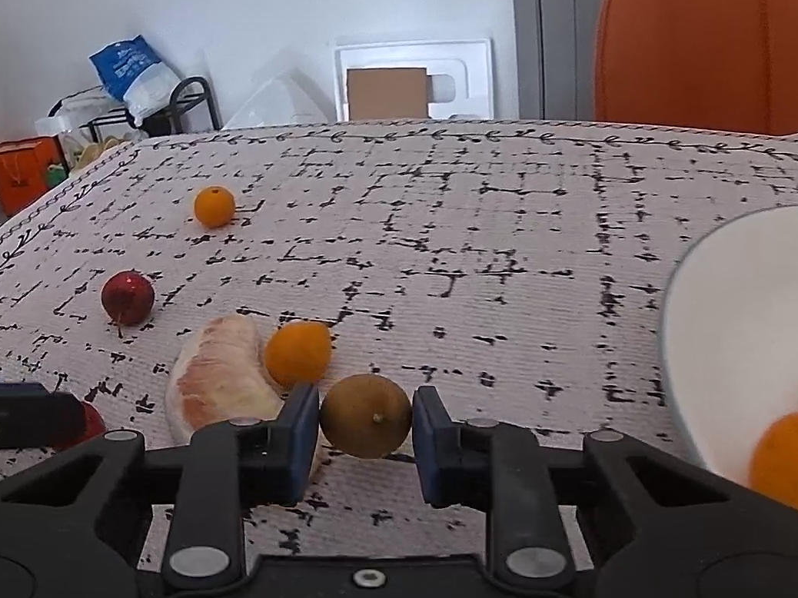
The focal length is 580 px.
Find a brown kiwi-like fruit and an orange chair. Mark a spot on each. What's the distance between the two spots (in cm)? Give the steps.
Brown kiwi-like fruit: pixel (365, 415), depth ≈ 12.3 cm
Orange chair: pixel (761, 44), depth ≈ 53.1 cm
Difference in the image plane ≈ 54.9 cm
Depth difference = 53.1 - 12.3 = 40.8 cm
Total distance = √(difference in the image plane² + depth difference²) = √(54.9² + 40.8²) = 68.4 cm
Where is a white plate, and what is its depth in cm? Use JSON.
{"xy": [761, 283], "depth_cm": 18.6}
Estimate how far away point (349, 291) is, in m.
0.254
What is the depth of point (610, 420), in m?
0.177
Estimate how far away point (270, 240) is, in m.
0.308
